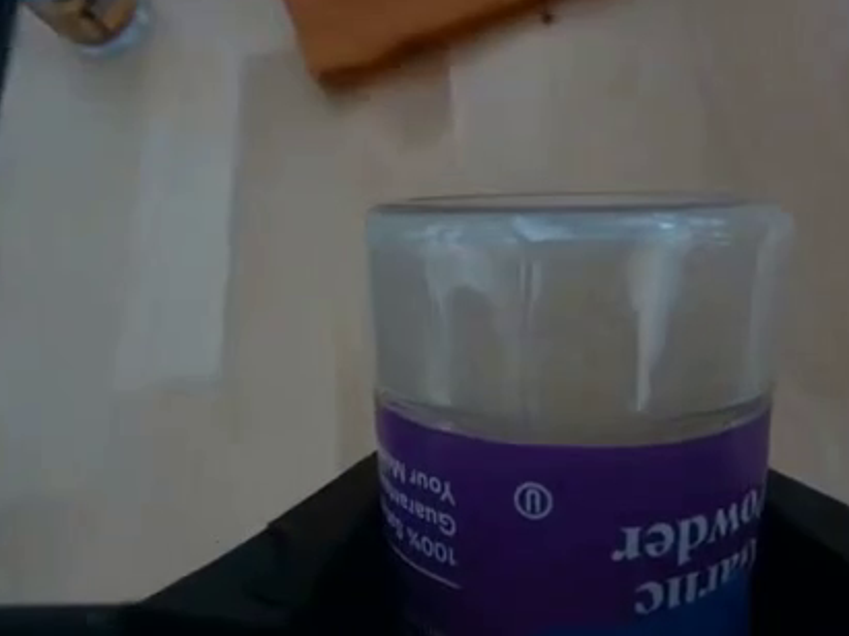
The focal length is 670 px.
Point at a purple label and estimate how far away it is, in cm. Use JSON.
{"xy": [573, 548], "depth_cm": 6.3}
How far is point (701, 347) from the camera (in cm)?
6.2
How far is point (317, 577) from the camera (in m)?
0.063
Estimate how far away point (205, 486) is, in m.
0.220
